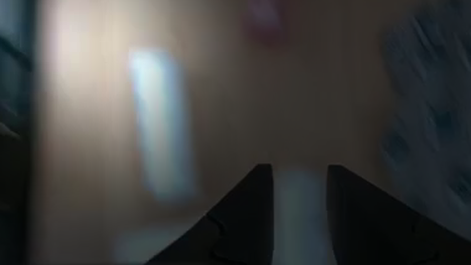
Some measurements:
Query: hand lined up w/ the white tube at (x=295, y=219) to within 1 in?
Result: No
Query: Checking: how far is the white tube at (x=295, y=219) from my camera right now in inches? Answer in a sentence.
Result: The camera is separated from the white tube at (x=295, y=219) by 7.9 in.
